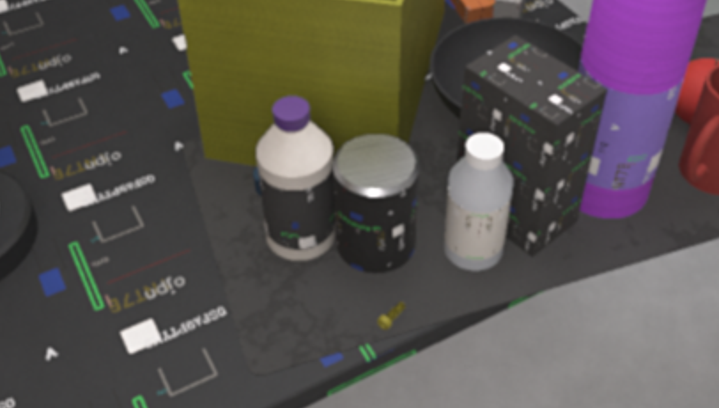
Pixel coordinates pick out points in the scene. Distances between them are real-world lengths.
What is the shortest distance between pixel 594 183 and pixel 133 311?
0.433 m

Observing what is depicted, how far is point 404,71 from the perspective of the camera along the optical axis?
0.836 metres

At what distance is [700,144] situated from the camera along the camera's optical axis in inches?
32.82

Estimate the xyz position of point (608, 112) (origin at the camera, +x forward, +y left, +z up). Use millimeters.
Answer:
(794, -215, 79)

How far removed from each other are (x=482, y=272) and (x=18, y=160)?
0.486 metres

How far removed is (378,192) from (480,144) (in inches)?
3.72

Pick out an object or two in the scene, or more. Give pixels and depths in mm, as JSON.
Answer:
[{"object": "bottle", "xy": [640, 54], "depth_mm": 739}, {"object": "can", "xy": [376, 203], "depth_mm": 767}]

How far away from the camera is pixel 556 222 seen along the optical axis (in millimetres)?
846

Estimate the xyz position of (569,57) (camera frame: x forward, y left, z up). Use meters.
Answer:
(0.993, -0.228, 0.158)

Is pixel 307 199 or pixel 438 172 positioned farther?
pixel 438 172

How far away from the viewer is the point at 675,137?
95.8cm

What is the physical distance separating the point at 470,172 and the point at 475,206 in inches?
1.18

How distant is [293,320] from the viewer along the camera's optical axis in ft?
2.653

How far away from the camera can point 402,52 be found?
0.804 meters

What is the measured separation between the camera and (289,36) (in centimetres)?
80.0

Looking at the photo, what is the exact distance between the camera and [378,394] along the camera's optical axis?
150.6cm
